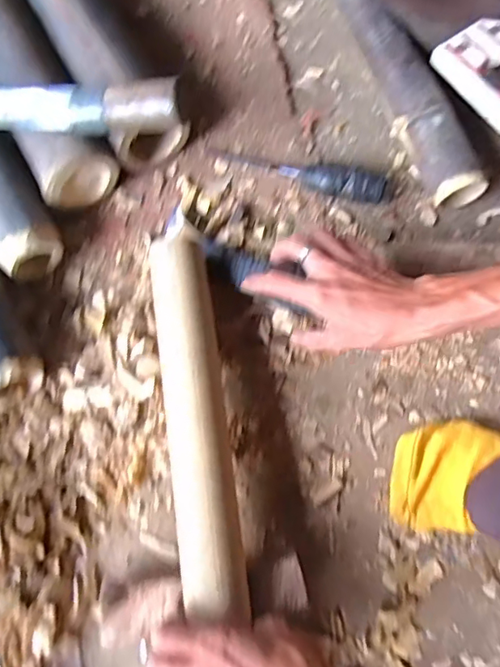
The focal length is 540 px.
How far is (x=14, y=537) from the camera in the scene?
45.4cm

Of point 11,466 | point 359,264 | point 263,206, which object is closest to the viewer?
point 359,264

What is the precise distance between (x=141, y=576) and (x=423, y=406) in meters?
0.290

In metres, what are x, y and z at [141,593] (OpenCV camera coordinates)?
(-0.086, 0.204, 0.444)

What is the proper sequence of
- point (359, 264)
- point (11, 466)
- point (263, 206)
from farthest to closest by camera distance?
point (263, 206) → point (11, 466) → point (359, 264)

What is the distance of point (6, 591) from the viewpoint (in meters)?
0.447

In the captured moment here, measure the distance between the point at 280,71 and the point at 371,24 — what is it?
0.370 ft

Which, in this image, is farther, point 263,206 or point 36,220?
point 263,206

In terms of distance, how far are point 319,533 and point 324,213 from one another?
31.3cm

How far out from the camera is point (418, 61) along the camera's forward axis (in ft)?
1.788

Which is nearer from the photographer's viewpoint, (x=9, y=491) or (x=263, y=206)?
(x=9, y=491)

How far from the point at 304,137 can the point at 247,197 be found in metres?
0.102

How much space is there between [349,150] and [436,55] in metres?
0.129

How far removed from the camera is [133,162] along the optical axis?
1.769 ft

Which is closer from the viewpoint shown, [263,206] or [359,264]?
[359,264]

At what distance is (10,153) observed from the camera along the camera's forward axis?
1.695ft

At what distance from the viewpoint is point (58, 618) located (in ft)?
1.494

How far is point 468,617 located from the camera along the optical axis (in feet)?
1.537

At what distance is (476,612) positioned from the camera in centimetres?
46.9

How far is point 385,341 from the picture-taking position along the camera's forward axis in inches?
16.33

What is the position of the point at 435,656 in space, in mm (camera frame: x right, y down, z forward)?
(152, 262, 462)

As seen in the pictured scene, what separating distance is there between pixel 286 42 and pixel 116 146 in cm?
26.5

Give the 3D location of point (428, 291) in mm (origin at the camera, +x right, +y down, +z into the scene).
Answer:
(135, -33, 403)
